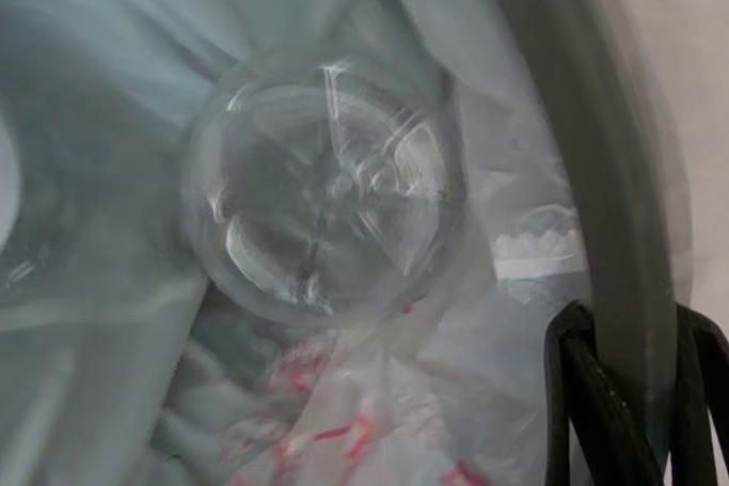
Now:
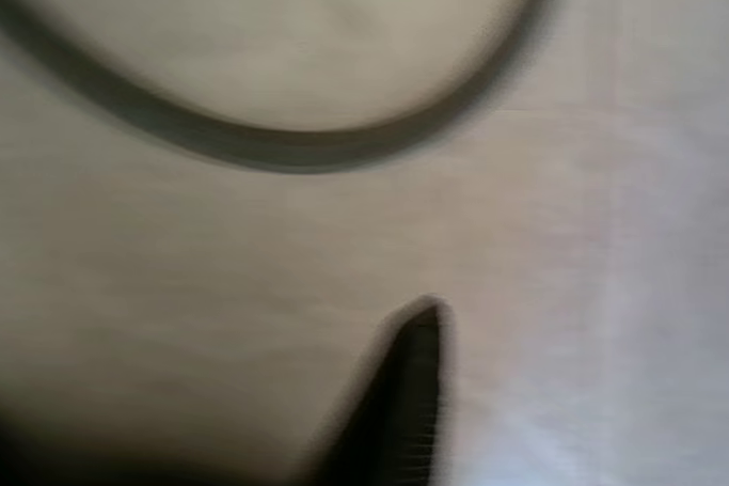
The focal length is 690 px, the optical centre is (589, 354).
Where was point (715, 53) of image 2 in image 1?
out of view
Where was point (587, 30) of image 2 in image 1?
out of view
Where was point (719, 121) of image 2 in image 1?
out of view
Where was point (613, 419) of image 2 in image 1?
out of view
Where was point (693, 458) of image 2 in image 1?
out of view
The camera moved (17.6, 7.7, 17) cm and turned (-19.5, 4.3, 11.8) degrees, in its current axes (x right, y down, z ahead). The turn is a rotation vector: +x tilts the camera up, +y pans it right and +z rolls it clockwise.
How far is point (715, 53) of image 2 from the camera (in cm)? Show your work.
Same point in image 1: out of view, so can't triangulate
Estimated depth ≈ 35.9 cm
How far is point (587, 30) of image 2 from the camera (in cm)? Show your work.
Same point in image 1: out of view, so can't triangulate
Estimated depth ≈ 33.8 cm
